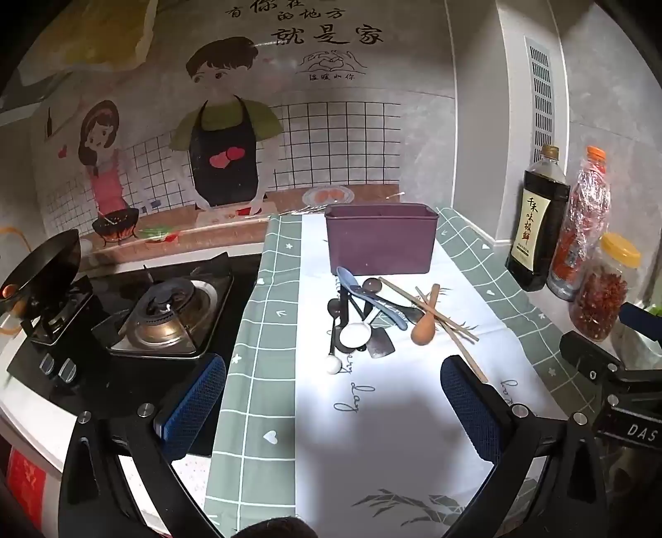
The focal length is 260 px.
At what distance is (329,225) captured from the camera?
0.399 m

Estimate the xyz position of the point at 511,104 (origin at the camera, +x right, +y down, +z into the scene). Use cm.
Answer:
(31.2, -30.6, 27.8)

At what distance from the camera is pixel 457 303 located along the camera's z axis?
0.363 m

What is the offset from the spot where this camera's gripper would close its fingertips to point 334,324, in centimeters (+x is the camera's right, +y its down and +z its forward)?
(0.4, 2.6, 21.2)

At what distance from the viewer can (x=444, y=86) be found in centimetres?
41.8

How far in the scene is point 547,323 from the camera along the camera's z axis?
0.921ft

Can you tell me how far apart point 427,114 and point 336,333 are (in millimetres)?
510

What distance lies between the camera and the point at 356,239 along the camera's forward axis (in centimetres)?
40.6

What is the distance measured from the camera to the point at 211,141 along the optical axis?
0.460m

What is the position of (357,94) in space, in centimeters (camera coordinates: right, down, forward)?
(5.4, -39.3, 43.3)

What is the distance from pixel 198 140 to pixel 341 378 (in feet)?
1.824

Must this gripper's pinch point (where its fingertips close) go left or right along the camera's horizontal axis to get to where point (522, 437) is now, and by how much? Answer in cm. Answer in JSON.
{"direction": "right", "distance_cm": 5.4}

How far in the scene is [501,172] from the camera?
14.40 inches

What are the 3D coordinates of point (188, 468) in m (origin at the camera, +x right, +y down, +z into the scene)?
(-0.139, 0.183, 0.166)

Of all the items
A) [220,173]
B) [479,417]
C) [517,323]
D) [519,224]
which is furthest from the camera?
[220,173]

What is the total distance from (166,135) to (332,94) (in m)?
0.391

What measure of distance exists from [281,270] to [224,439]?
32.2cm

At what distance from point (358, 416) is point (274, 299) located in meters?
0.223

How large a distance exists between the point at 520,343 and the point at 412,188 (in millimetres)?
424

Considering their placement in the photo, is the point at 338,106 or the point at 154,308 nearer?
the point at 154,308

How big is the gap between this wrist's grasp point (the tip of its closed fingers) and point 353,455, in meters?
0.140

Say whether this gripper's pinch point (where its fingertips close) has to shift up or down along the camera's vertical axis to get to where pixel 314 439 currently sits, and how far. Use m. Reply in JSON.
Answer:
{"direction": "down", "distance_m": 0.116}

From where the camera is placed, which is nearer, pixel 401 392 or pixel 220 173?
pixel 401 392

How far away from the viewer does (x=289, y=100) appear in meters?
0.432

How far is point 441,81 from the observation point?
411 mm

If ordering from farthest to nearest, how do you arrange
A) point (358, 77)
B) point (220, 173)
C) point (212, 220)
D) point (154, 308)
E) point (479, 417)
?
point (212, 220), point (220, 173), point (358, 77), point (154, 308), point (479, 417)

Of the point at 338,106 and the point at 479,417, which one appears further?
the point at 338,106
